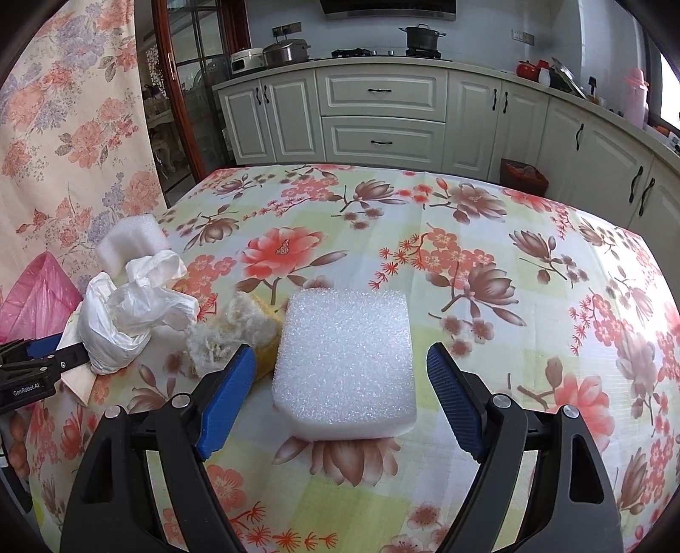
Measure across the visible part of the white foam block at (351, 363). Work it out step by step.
True size ≈ 5.8 cm
Edges: (275, 365), (413, 362)
Size in the image = sqrt((413 - 275)^2 + (365 - 362)^2) = 138 px
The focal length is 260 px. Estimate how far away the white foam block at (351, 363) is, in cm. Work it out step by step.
Distance = focal length * true size / size in the image = 260 * 5.8 / 138 = 10.9 cm
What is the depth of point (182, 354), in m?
0.171
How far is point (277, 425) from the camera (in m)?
0.135
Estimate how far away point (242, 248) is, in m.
0.249
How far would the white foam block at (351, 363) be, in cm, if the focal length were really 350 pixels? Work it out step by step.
Distance = focal length * true size / size in the image = 350 * 5.8 / 138 = 14.7 cm
